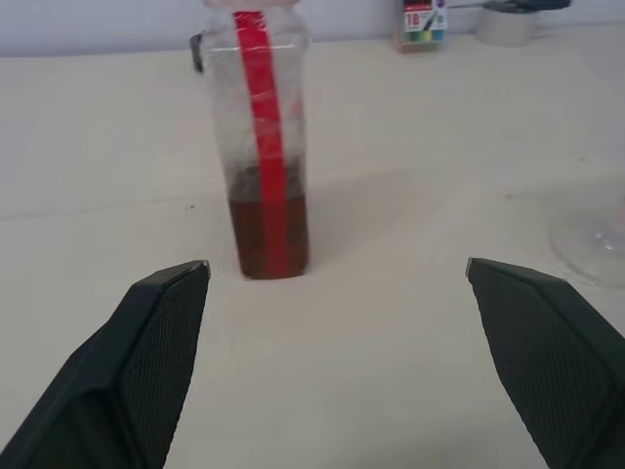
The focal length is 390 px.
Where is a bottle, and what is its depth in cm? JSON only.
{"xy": [255, 39], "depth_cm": 15.0}
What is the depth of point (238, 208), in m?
0.20
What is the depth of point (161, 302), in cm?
7.2
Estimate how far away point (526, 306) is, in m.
0.08
